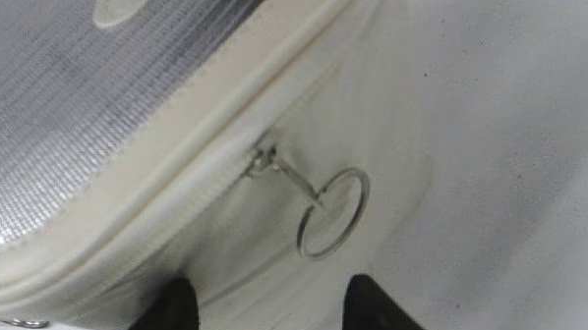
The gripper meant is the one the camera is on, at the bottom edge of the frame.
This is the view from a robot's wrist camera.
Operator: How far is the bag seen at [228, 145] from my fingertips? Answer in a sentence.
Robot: The distance separating the bag seen at [228, 145] from the fingertips is 5.0 cm.
